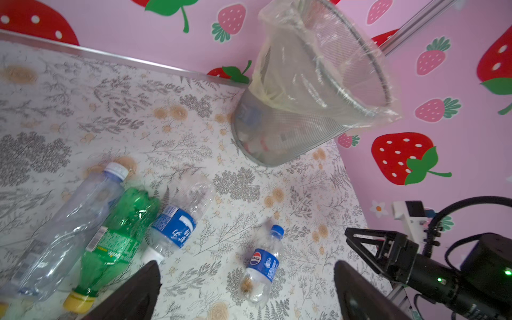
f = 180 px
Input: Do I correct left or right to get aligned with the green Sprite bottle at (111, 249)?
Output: Going by the photo, left.
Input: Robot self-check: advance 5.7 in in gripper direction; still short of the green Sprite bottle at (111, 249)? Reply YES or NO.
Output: NO
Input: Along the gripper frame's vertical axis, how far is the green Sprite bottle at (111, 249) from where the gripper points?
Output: It's 11.7 cm down.
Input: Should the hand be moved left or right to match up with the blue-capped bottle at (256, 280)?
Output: Pretty sure it's right.
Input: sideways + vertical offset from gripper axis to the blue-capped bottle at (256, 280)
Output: It's 2.0 cm right and 26.0 cm down in the gripper's frame.
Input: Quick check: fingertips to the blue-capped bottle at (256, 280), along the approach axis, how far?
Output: I'd say 16.5 cm.
